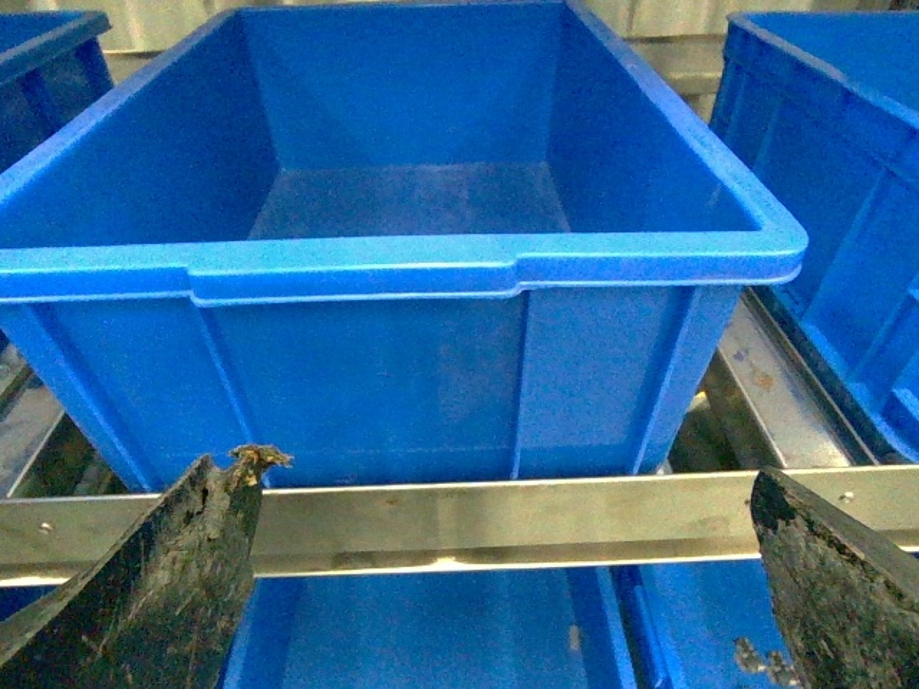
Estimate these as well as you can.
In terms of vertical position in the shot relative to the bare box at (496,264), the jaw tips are further down.
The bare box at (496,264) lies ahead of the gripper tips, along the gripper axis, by 11.6cm.
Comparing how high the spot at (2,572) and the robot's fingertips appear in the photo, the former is lower.
